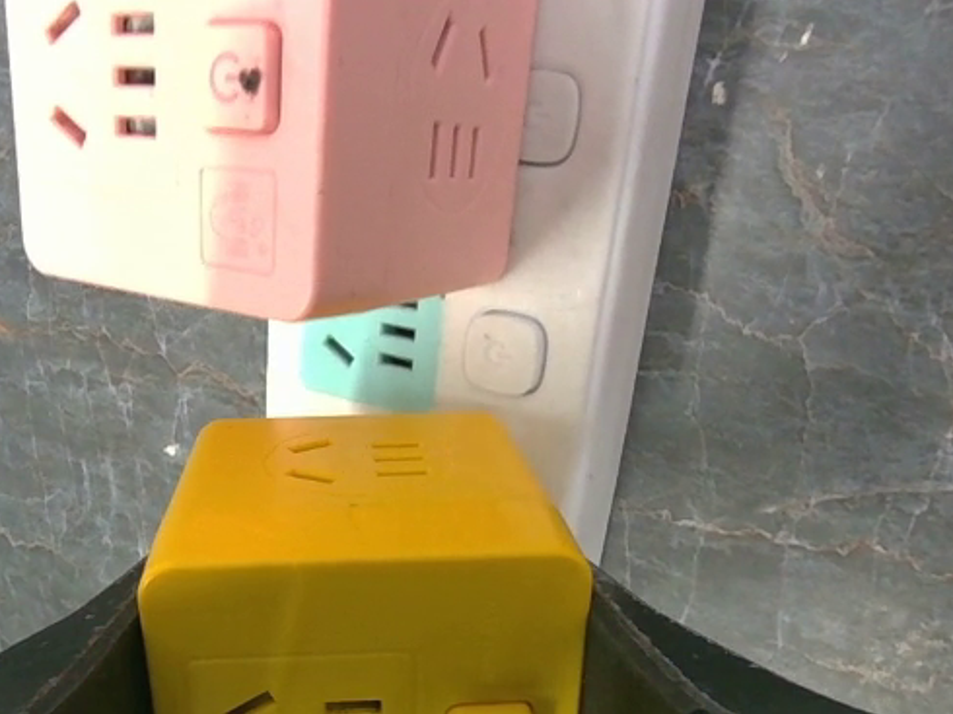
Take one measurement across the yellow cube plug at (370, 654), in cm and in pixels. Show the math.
Physical size ≈ 5.7 cm
Opposite edges: (148, 667), (581, 642)
Size in the image = √((581 − 148)² + (667 − 642)²) = 434 px
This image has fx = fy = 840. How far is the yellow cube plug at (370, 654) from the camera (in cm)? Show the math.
Depth = focal length × physical size ÷ size in the image = 840 × 5.7 ÷ 434 = 11.0 cm
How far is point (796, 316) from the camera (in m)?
0.159
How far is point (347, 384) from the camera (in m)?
0.182
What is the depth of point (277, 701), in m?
0.111
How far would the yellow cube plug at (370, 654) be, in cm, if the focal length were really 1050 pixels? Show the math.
Depth = focal length × physical size ÷ size in the image = 1050 × 5.7 ÷ 434 = 13.8 cm
